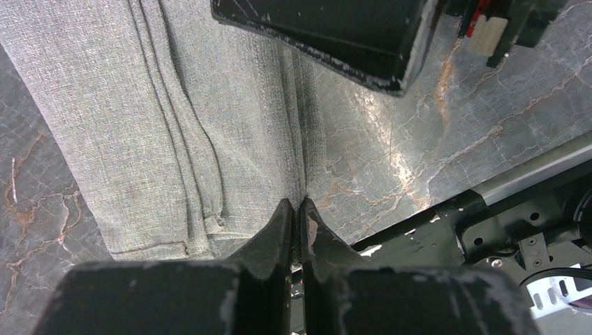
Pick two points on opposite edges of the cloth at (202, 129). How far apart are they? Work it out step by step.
Actual span ≈ 16.5 cm
Edge pixels: (52, 129), (322, 129)
Apparent span = 322 - 52 = 270 px
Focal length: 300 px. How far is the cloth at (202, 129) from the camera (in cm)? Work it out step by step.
Distance from the camera = focal length · actual span / apparent span = 300 · 16.5 / 270 = 18.3 cm
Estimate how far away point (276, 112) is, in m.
0.170
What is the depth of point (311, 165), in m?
0.201
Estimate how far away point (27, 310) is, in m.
0.240
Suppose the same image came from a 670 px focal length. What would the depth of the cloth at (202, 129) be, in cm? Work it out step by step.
Distance from the camera = focal length · actual span / apparent span = 670 · 16.5 / 270 = 40.9 cm
